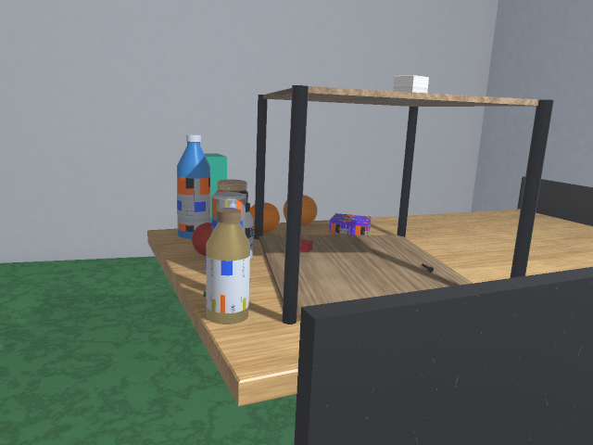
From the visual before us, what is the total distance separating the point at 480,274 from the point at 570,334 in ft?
1.49

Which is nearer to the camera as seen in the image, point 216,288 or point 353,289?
point 216,288

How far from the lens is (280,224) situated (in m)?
1.15

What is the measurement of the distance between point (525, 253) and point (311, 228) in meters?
0.55

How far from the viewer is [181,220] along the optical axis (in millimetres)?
991

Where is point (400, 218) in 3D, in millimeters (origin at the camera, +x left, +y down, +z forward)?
(-229, -9, 1059)

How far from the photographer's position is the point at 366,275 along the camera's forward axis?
0.79m

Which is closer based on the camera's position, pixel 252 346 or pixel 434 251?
pixel 252 346

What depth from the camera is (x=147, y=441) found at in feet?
5.67

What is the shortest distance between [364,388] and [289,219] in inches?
11.52

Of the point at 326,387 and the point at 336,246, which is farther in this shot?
the point at 336,246

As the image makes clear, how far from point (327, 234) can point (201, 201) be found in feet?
0.95

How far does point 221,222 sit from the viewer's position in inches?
23.28

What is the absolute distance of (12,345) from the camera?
2356 mm

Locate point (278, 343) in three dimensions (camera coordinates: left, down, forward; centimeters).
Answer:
(2.1, 14.1, 56.3)

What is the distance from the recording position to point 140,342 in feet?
8.02

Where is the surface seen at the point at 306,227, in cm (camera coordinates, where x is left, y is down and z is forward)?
(-2.3, 1.2, 113.6)

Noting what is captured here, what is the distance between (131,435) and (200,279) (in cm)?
129.1

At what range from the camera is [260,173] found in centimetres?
97.9

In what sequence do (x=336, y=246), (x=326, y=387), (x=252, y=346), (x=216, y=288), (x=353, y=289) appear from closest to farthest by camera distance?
(x=326, y=387) → (x=252, y=346) → (x=216, y=288) → (x=353, y=289) → (x=336, y=246)

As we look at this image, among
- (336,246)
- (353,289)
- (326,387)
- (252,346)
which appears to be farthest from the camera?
(336,246)

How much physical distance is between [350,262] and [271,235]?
22.2 cm

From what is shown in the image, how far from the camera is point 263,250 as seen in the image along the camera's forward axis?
923 millimetres
